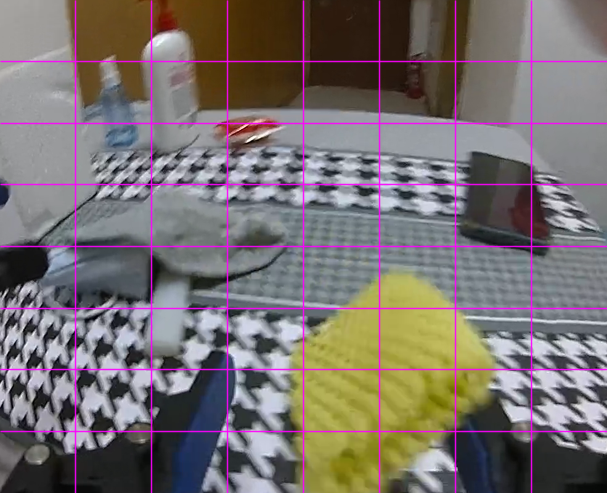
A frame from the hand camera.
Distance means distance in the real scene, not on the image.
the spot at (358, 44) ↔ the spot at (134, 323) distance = 3872 millimetres
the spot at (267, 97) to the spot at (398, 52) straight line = 1676 millimetres
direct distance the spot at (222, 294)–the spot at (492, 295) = 175 millimetres
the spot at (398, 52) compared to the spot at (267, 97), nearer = The spot at (267, 97)
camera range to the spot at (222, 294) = 236 millimetres
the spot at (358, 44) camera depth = 3406 millimetres
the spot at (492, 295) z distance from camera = 223 millimetres
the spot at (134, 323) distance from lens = 217 millimetres
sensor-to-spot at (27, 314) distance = 223 millimetres
